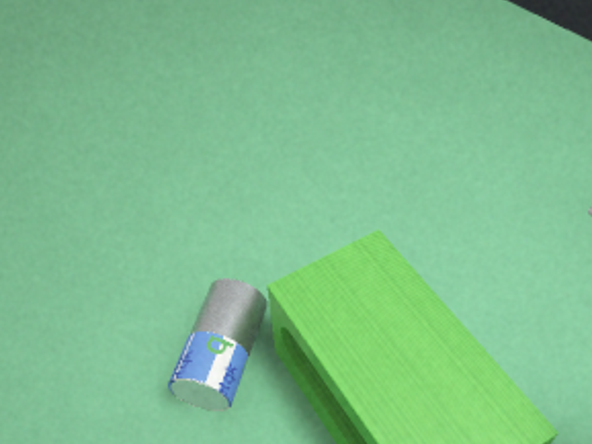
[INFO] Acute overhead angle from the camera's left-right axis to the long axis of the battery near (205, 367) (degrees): 74°
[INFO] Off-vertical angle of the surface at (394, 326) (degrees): 90°
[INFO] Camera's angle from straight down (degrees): 41°
